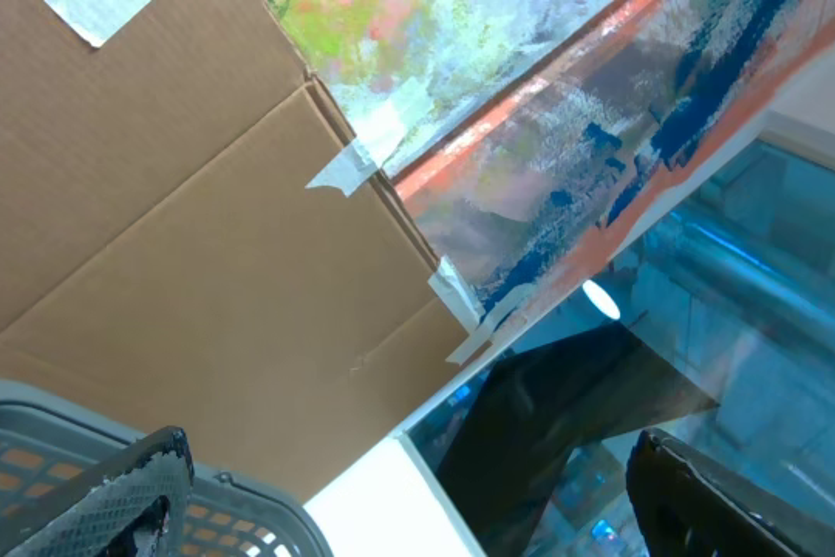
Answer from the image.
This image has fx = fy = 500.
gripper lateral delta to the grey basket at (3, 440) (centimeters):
left: 29.0
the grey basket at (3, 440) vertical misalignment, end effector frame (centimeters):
down: 18.9
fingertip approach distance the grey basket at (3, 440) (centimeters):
19.9
